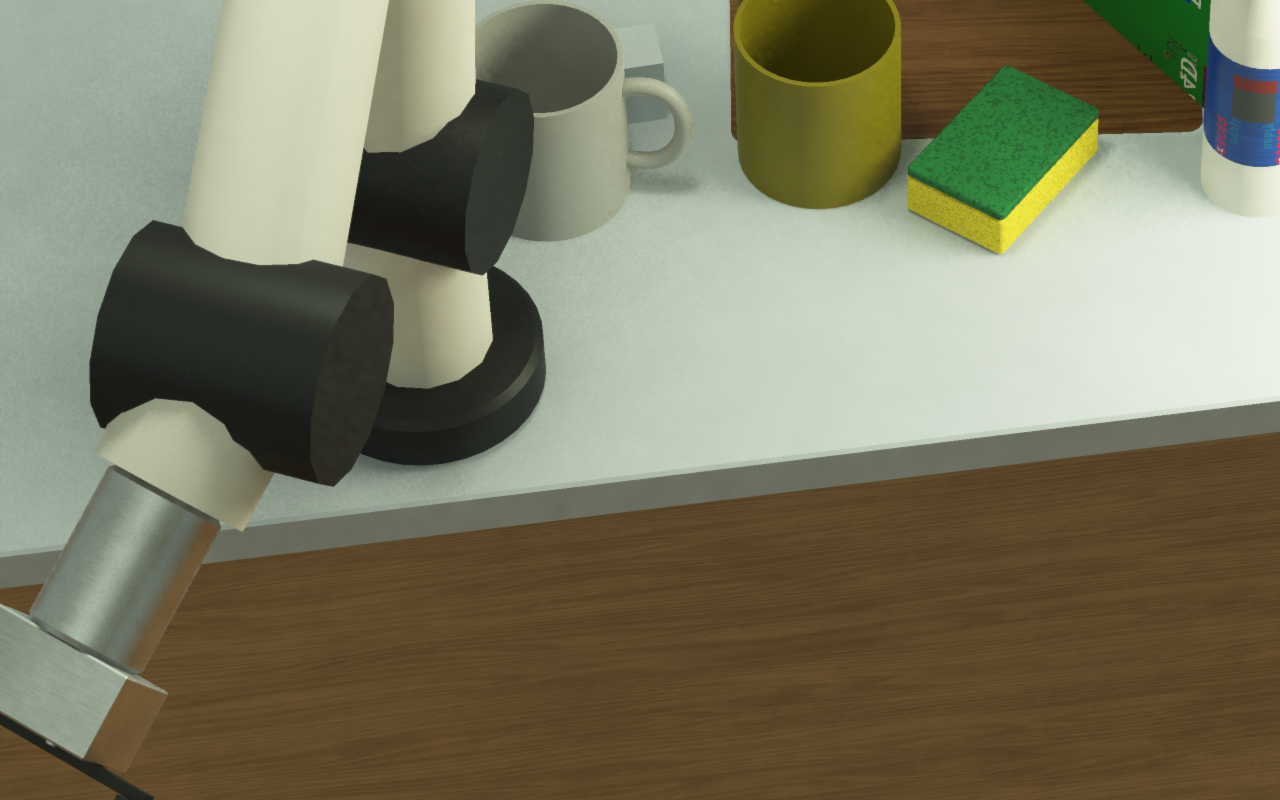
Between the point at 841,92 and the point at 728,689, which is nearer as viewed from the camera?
the point at 841,92

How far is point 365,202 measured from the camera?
103.65 inches

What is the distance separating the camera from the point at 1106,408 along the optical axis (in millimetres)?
2766

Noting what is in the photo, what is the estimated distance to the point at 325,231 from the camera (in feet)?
7.612

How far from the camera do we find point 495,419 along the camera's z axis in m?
2.747

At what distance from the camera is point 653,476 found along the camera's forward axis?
2.750m

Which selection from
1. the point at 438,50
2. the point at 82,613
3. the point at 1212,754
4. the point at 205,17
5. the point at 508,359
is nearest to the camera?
the point at 82,613

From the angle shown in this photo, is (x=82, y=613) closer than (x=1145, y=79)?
Yes

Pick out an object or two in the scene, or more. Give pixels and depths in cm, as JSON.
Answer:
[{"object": "mug", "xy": [573, 113], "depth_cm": 279.1}]

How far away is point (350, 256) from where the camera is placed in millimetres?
2695

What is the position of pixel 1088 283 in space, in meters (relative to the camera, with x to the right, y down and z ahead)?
(0.242, -0.063, 2.825)

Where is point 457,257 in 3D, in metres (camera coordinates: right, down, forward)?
(-0.092, -0.072, 2.638)

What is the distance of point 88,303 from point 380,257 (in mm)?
239

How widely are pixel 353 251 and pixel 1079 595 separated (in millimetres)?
1128

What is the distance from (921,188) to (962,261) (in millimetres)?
46

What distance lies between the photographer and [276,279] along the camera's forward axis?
7.525 feet

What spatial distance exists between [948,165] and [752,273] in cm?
12.2

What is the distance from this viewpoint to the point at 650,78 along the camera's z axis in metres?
2.822
